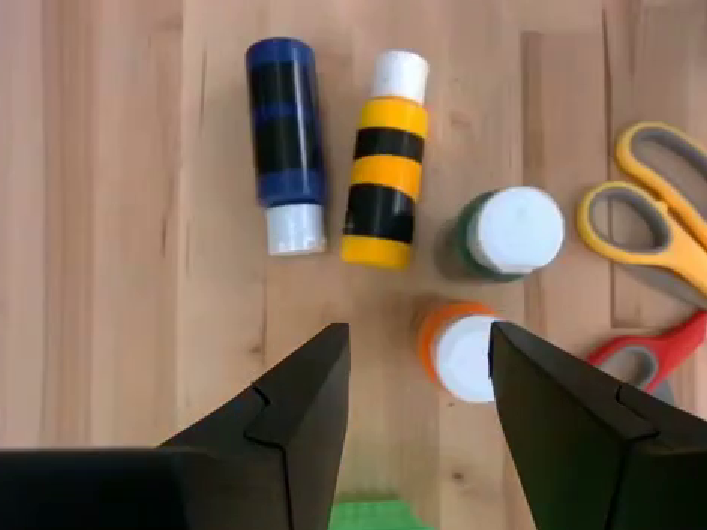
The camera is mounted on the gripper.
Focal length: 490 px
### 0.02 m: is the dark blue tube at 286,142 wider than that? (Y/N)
Y

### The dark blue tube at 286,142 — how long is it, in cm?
9.9

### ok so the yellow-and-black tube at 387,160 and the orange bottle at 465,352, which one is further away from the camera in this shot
yellow-and-black tube

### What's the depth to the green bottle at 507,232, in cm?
15.1

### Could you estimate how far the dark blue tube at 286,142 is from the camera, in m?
0.221

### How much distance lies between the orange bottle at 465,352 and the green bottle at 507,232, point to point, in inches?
1.5

